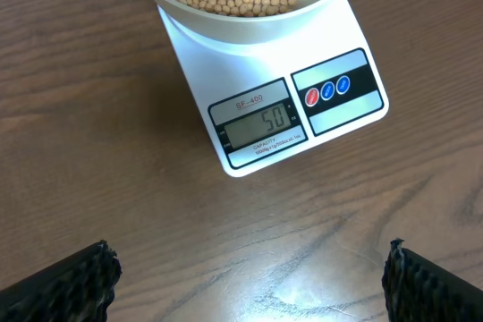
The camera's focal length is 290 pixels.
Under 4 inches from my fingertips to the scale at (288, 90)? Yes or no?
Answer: no
